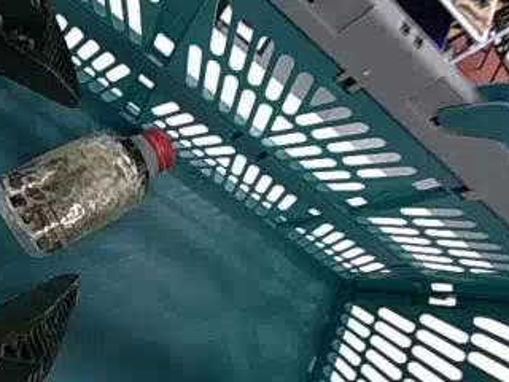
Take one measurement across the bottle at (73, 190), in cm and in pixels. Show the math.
True size ≈ 13.1 cm
Endpoints: (10, 225), (169, 138)
Apparent size = sqrt((169 - 10)^2 + (225 - 138)^2) = 181 px
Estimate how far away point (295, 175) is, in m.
0.26
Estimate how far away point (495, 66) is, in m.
2.33
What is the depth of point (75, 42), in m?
0.25
